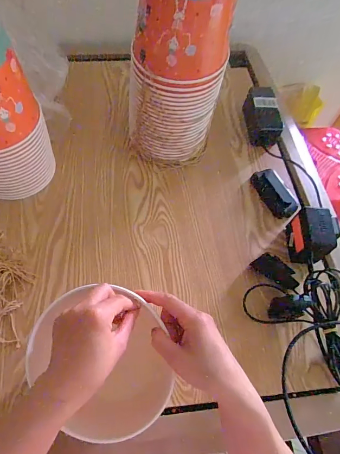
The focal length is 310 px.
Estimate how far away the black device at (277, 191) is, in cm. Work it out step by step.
Edge pixels: (258, 171), (290, 217)
Physical size ≈ 10.9 cm
Size in pixels = sqrt((290 - 258)^2 + (217 - 171)^2) = 56 px
Depth = focal length * physical size / size in pixels = 310 * 10.9 / 56 = 60.3 cm
